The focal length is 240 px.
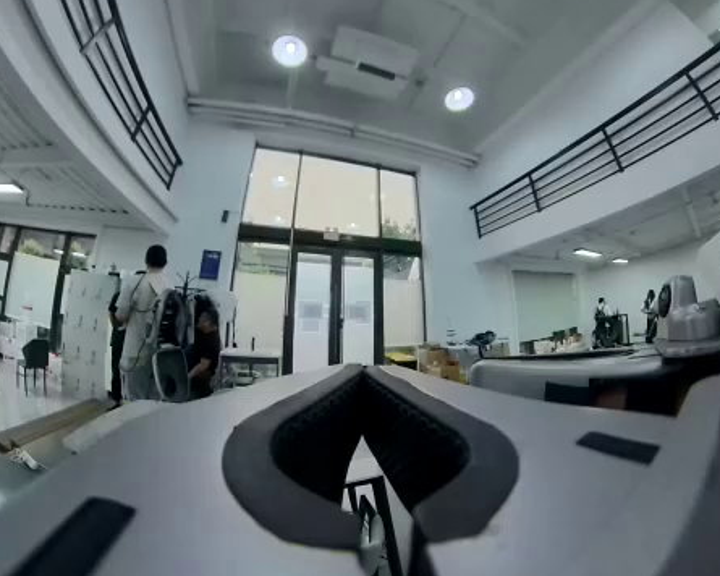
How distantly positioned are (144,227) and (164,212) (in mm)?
416

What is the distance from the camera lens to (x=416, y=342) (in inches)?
177.18

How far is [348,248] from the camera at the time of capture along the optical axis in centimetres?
437.7

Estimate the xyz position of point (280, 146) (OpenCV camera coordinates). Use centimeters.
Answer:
(-155.7, -270.2, 407.2)

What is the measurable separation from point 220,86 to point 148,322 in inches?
172.63

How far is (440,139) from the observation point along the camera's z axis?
4.509 meters

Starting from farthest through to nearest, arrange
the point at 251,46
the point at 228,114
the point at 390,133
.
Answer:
the point at 390,133, the point at 228,114, the point at 251,46

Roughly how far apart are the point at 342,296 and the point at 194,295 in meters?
2.325

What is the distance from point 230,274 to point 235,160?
1.981 m

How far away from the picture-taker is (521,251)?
12.851ft

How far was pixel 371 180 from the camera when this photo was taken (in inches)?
183.12

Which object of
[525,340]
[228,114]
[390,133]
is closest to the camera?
[228,114]

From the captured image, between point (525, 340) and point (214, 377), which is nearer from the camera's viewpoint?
point (214, 377)

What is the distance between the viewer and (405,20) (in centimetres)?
227.7

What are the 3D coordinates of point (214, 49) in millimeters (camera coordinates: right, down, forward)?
(-2500, -3878, 2509)

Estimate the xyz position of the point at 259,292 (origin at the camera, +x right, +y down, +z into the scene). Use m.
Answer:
(-1.629, 0.094, 3.833)

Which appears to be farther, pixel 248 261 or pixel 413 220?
pixel 413 220

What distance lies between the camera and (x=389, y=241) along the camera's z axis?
14.934ft

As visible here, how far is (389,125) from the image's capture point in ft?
13.612

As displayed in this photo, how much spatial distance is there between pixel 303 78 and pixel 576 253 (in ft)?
20.952

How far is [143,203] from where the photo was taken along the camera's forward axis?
2296 mm

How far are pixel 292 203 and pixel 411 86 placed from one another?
314.7cm

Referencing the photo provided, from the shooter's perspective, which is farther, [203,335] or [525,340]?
[525,340]
